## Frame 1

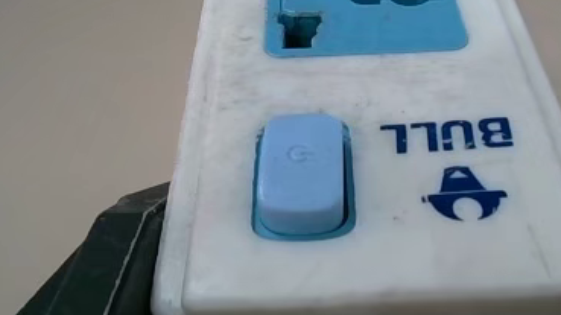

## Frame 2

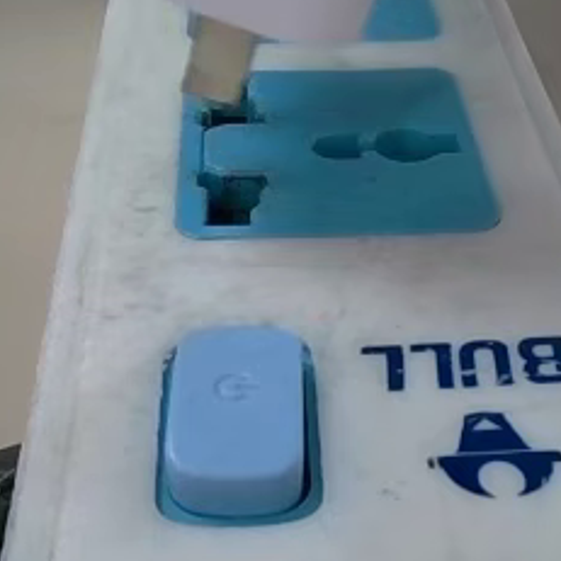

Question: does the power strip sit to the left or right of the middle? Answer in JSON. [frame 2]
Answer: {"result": "right"}

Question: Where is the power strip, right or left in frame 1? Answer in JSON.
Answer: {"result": "right"}

